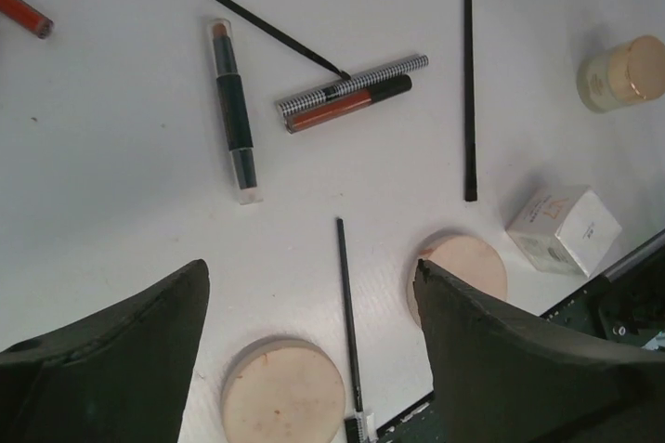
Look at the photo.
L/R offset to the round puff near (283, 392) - 20 millimetres to the left
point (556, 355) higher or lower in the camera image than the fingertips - lower
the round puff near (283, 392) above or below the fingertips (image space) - below
